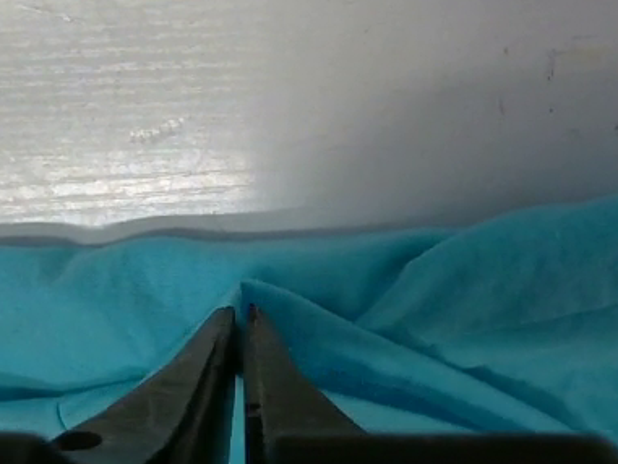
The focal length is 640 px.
Operator: Looking at this photo, what's the depth of the point at (440, 388) in cm? Digits only.
Robot: 16.8
Operator: Please compute the straight-line distance between the point at (213, 234) and the point at (440, 388). Measure in cm. Digits only.
Robot: 7.3
Operator: How far back from the lens is the point at (159, 177) in cm? Digits only.
Robot: 17.0
Operator: Say the depth of the point at (305, 111). Measure in cm. Digits only.
Robot: 16.0
Operator: Depth of the point at (213, 234) from the viewer in cm? Digits only.
Robot: 17.5
